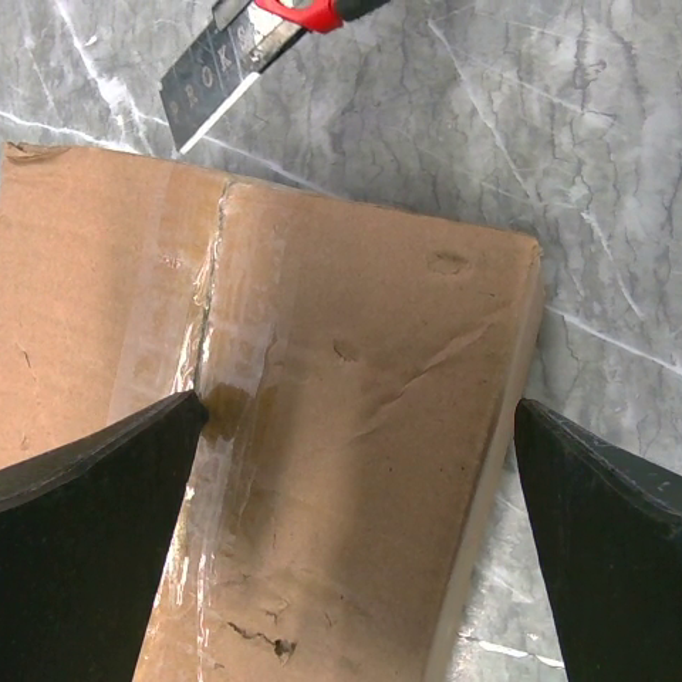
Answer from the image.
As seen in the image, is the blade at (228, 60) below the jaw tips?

no

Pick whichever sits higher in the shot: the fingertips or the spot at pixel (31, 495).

the fingertips

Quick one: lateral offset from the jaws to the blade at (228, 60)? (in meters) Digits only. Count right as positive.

-0.035

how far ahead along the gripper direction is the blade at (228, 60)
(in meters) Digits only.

0.070

